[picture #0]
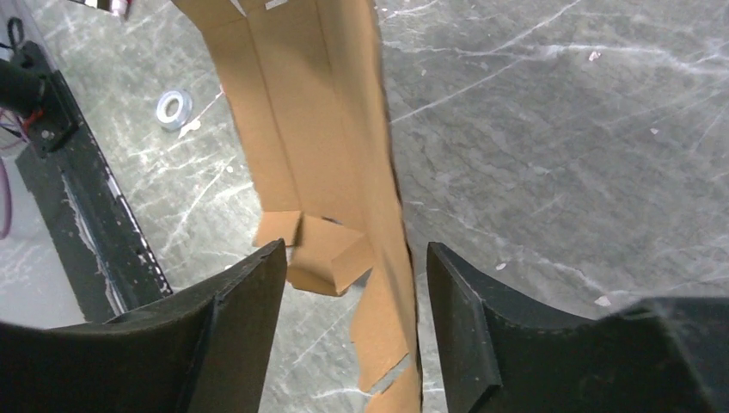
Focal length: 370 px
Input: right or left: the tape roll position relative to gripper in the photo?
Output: left
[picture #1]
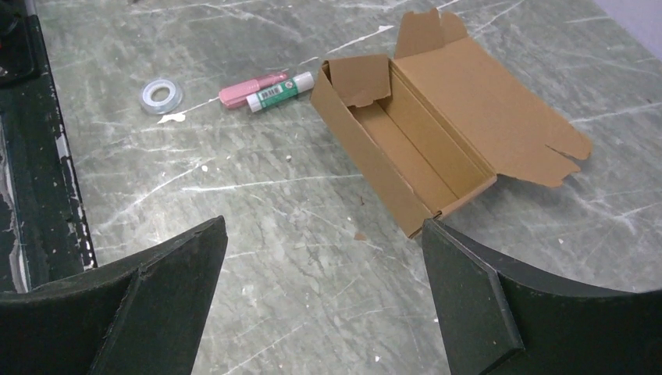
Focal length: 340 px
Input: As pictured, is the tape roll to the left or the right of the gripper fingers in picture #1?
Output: left
